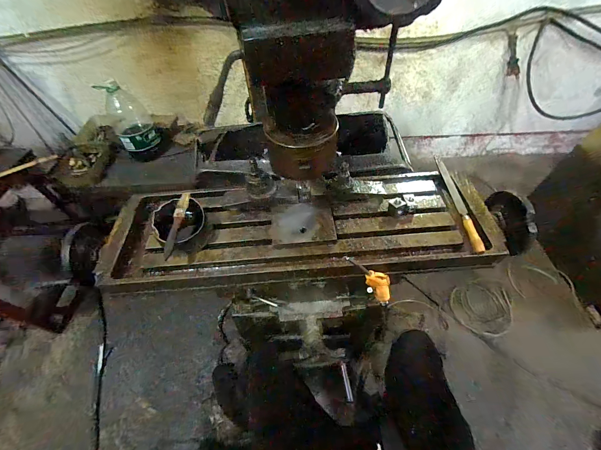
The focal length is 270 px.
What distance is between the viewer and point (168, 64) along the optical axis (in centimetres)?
151.0

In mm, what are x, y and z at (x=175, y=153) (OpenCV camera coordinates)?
(-651, -370, 1401)

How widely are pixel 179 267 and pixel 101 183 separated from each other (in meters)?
1.097

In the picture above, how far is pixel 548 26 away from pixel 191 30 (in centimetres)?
178.6

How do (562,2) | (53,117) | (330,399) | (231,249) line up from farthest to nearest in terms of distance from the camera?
(53,117) > (562,2) > (330,399) > (231,249)

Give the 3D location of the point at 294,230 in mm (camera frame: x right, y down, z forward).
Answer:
(-13, 12, 548)

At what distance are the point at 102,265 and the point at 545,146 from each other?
2618 millimetres

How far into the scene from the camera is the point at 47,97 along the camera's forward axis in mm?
1546

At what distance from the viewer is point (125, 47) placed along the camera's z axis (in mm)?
1434

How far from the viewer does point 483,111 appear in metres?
1.691

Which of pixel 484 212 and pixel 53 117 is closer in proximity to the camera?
pixel 484 212

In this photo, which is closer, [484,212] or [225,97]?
[484,212]

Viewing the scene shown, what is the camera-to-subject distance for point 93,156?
133.0 cm

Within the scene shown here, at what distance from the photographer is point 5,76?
1425 millimetres

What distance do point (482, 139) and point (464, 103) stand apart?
36.6 cm

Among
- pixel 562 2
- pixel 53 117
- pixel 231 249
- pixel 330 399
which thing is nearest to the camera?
pixel 231 249

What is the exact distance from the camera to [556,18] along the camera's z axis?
1.290 metres

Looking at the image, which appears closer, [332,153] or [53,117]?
[332,153]

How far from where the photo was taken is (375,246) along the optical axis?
1.780 feet

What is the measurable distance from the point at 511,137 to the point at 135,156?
2398 mm

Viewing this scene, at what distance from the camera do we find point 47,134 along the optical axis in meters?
1.637

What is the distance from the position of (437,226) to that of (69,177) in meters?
1.506

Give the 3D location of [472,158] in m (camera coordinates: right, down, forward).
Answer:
(1.266, -0.493, 1.986)
